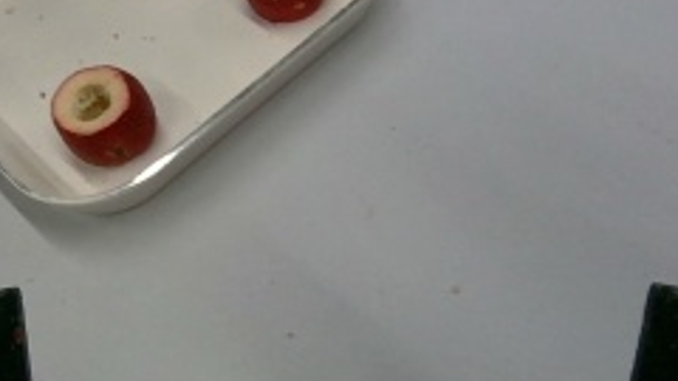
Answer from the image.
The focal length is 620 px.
- sensor-to-cored red fruit slice at x=103, y=108 distance: 18.9 cm
- sensor-to-shallow white tray at x=9, y=7 distance: 23.8 cm
- breadth of the cored red fruit slice at x=103, y=108: 2.8 cm
